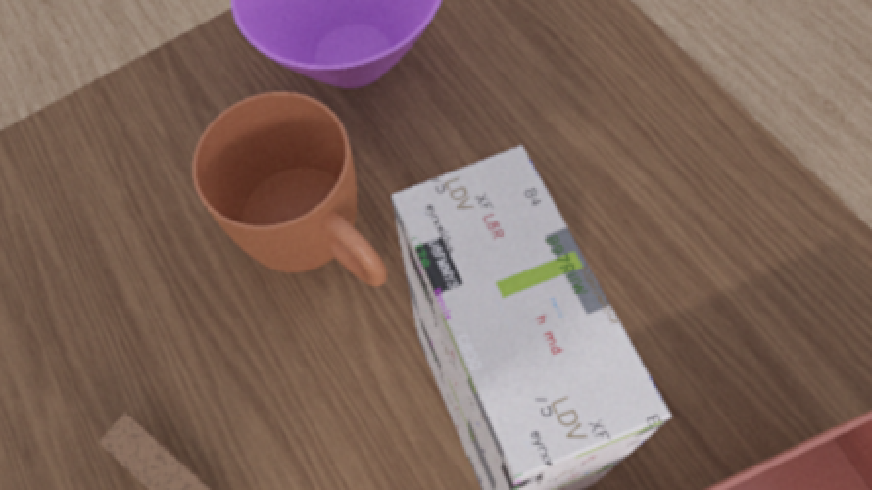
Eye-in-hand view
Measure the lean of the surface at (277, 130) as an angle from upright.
roughly 4 degrees
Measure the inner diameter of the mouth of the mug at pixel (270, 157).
roughly 8.1 centimeters
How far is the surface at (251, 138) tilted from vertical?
roughly 4 degrees
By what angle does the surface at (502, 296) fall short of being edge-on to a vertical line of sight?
roughly 90 degrees
